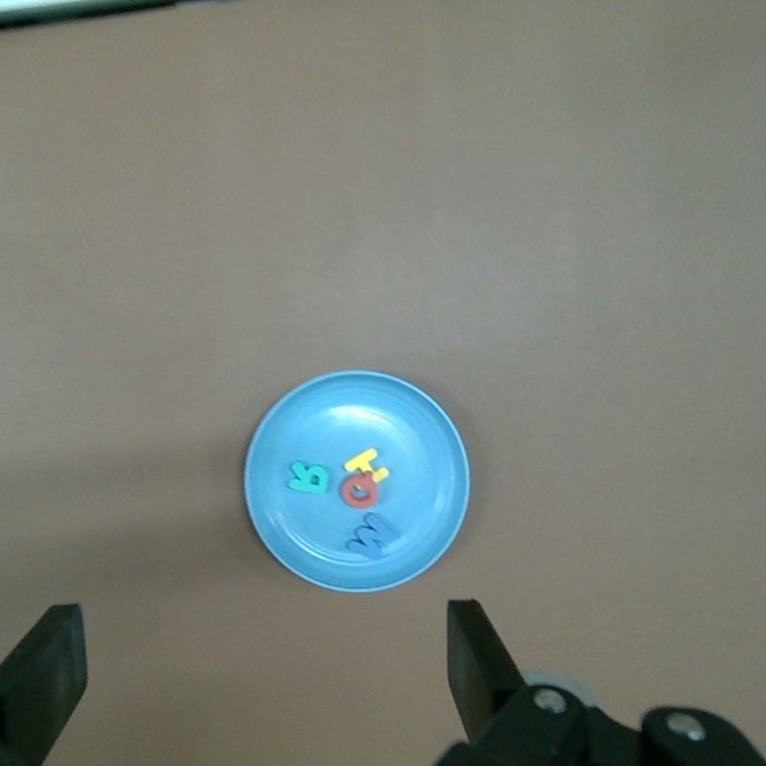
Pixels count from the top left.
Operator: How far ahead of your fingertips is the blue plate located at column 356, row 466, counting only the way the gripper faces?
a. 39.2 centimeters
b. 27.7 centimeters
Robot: a
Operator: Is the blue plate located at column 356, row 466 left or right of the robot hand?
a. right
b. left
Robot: a
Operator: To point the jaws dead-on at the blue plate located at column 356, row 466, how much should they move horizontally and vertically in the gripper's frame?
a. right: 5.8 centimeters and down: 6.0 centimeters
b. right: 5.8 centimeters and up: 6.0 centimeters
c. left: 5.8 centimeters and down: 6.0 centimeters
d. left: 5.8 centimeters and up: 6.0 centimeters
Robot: a
